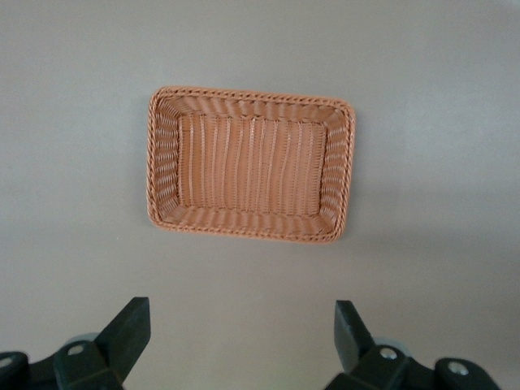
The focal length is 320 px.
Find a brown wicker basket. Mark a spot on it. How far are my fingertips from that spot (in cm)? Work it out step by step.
Where the fingertips would meet: pixel (242, 317), depth ≈ 16.4 cm
Brown wicker basket: pixel (246, 162), depth ≈ 59.2 cm
Ahead = object depth - fingertip depth = 59.2 - 16.4 = 42.8 cm
Right of the fingertips ≈ -2.0 cm
Down from the fingertips ≈ -12.9 cm
Distance = √(ahead² + right² + down²) = √(42.8² + (-2.0)² + (-12.9)²) = 44.7 cm
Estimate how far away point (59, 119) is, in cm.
59.0
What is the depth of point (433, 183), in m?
0.59
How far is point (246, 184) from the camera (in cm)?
59.8
